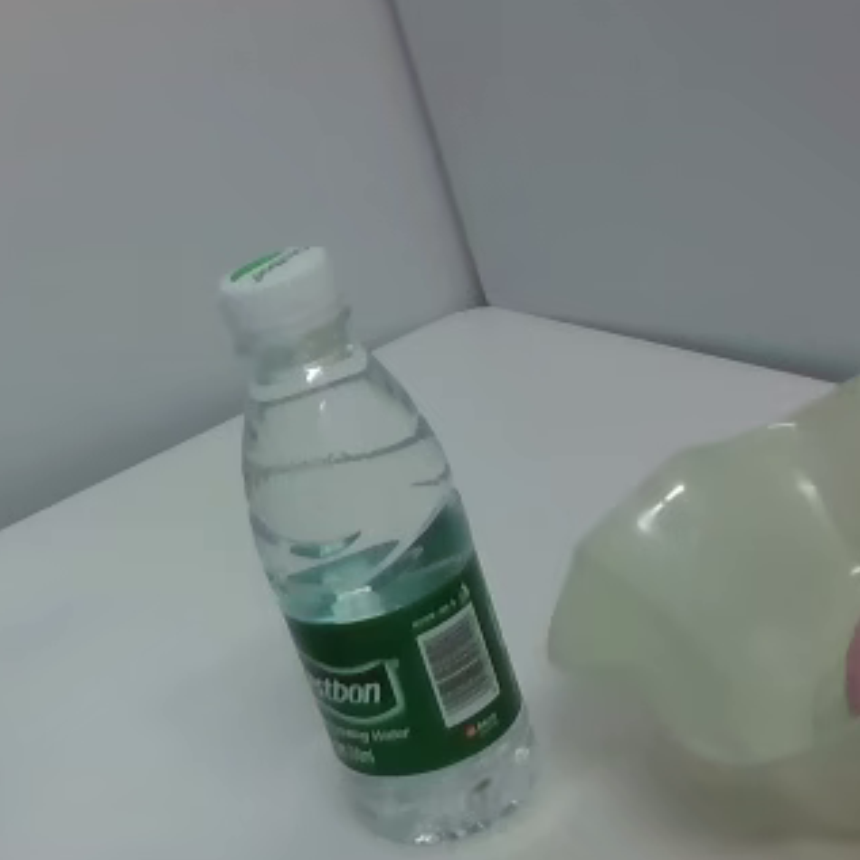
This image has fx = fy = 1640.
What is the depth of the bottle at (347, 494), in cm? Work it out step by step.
True size ≈ 18.3 cm
Endpoints: (268, 255), (462, 837)
Size in the image = √((462 - 268)² + (837 - 255)²) = 613 px
Distance = focal length × true size / size in the image = 1640 × 18.3 / 613 = 49.0 cm
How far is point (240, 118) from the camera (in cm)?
87.0
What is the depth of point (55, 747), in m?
0.635
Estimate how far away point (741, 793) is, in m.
0.469
